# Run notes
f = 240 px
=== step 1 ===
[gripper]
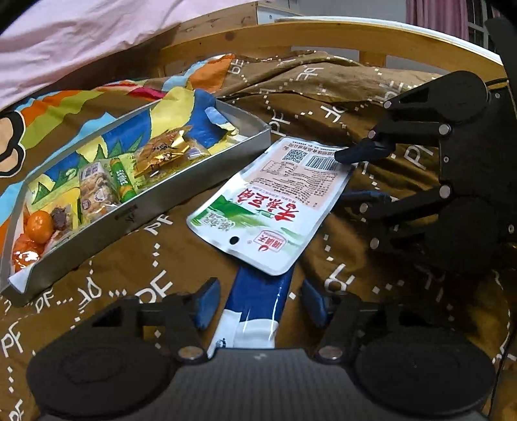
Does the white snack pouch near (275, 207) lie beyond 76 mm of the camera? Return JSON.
{"value": true}

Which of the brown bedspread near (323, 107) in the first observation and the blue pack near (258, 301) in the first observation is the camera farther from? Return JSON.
{"value": "brown bedspread"}

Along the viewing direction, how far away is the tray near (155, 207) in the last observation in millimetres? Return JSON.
{"value_mm": 206}

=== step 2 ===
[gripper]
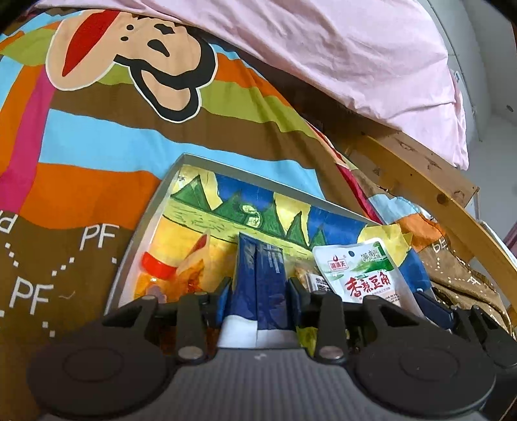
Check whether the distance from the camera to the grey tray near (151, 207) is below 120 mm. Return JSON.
{"value": false}

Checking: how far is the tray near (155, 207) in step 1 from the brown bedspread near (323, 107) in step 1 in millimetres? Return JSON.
{"value_mm": 211}

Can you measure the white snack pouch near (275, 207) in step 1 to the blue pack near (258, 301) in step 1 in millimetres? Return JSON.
{"value_mm": 75}

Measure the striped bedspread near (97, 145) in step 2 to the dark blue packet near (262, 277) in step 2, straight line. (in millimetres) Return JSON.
{"value_mm": 218}

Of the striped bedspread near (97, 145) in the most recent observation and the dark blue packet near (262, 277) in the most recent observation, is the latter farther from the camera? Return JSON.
{"value": false}

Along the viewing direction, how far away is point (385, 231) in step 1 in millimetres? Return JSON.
{"value_mm": 135}

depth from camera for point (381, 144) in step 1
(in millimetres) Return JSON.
{"value_mm": 156}

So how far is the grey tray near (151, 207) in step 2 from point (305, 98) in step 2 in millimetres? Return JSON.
{"value_mm": 778}

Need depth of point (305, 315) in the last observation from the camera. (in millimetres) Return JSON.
{"value_mm": 103}

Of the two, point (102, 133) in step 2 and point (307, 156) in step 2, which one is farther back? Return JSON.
{"value": "point (307, 156) in step 2"}

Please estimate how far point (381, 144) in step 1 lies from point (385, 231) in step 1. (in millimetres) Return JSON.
{"value_mm": 68}

